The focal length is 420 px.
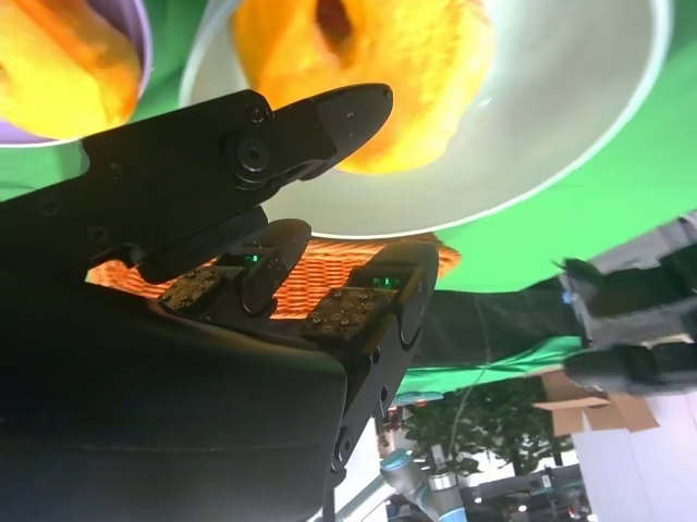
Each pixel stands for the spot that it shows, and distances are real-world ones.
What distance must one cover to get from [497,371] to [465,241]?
2.170ft

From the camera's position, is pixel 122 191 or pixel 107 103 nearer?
pixel 122 191

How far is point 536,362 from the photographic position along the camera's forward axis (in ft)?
3.665

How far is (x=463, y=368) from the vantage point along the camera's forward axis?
1.038m

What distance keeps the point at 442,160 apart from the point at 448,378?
3.364 ft

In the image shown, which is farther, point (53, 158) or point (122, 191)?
point (53, 158)

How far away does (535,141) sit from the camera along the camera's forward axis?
25.0 centimetres

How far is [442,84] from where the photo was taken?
164 millimetres

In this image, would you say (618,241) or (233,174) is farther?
(618,241)

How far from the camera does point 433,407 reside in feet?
11.966

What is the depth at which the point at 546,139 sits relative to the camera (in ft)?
0.799

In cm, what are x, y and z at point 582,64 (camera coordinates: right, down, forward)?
(11.3, -9.7, 20.9)

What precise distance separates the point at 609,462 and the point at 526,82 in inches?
102.12

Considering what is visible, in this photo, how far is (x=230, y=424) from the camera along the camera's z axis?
0.058m

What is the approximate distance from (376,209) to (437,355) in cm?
80.0

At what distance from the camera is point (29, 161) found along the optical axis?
0.301m

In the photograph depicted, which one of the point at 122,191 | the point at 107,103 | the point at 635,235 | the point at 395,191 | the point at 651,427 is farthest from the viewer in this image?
the point at 651,427

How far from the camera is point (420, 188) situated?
0.947 feet

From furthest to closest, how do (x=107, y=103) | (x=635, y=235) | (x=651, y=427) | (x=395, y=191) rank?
(x=651, y=427)
(x=635, y=235)
(x=395, y=191)
(x=107, y=103)

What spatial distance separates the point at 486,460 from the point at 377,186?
425.2cm

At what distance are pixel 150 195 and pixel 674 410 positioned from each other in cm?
249.8

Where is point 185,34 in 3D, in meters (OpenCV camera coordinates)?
(-0.091, -0.123, 0.228)

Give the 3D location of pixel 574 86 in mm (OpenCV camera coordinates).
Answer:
(114, -90, 218)
